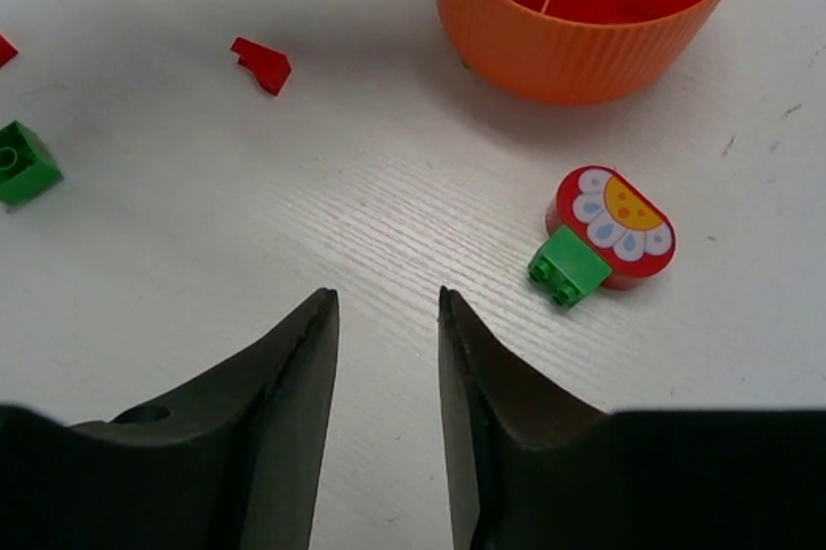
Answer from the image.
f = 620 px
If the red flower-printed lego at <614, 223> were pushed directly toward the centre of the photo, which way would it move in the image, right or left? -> left
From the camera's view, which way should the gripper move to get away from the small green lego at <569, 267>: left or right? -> left
